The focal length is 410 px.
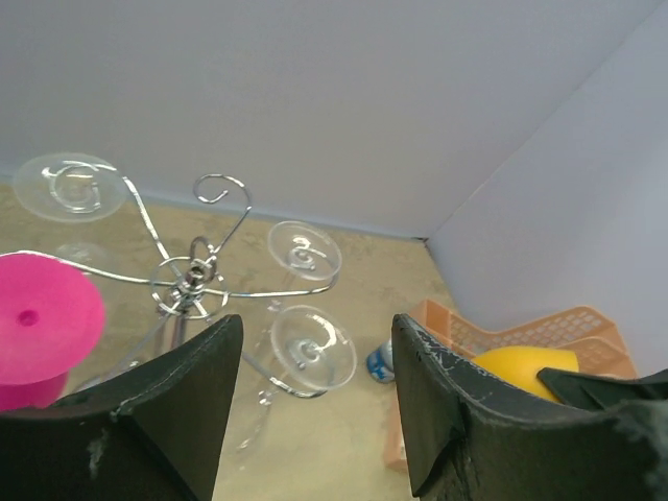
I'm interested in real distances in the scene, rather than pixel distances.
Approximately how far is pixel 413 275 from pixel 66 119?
776mm

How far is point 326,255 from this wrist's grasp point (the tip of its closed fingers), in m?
0.217

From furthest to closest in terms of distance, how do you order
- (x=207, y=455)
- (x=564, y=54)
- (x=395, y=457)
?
(x=564, y=54), (x=395, y=457), (x=207, y=455)

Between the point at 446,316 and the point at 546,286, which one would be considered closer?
the point at 446,316

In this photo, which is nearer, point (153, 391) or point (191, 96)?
point (153, 391)

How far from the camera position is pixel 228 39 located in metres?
0.587

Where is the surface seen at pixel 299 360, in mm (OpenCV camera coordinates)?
(-27, 72, 276)

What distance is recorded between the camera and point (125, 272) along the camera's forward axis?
2.068 ft

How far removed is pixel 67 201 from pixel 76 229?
42.2 centimetres

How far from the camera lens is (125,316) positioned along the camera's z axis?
0.588 m

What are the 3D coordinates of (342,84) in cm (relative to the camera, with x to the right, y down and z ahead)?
(0.6, -29.5, 70.3)

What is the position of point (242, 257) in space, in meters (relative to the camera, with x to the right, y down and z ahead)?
(-0.184, 0.006, 0.775)

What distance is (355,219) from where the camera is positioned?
3.351 feet

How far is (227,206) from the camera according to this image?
0.842 m

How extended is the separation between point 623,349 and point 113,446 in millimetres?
883

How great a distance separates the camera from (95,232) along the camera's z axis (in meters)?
0.648

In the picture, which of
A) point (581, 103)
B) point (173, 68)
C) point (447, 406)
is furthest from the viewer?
point (581, 103)

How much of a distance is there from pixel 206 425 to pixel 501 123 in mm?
946

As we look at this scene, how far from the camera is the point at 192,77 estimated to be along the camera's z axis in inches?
24.31

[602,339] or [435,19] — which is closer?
[435,19]

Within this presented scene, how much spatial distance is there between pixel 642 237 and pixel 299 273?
747 mm

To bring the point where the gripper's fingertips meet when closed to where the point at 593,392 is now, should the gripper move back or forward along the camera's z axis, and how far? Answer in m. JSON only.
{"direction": "forward", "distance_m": 0.217}

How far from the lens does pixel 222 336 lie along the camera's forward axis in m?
0.121

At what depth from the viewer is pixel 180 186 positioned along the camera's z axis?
30.55 inches

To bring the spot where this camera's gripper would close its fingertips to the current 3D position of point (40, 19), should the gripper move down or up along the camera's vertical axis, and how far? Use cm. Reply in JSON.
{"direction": "up", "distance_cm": 31.9}

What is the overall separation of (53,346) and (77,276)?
0.142 ft

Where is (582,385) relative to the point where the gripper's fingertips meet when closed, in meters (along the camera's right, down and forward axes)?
(0.233, 0.096, 0.222)
